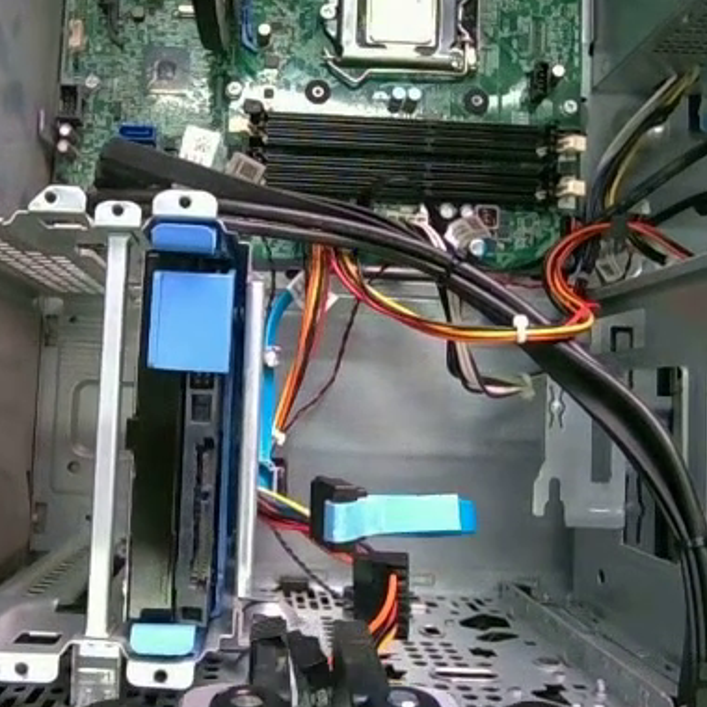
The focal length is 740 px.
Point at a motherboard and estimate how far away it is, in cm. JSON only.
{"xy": [382, 58], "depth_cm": 34.0}
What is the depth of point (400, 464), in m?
0.349
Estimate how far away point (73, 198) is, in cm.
19.5
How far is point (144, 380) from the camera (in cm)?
19.7
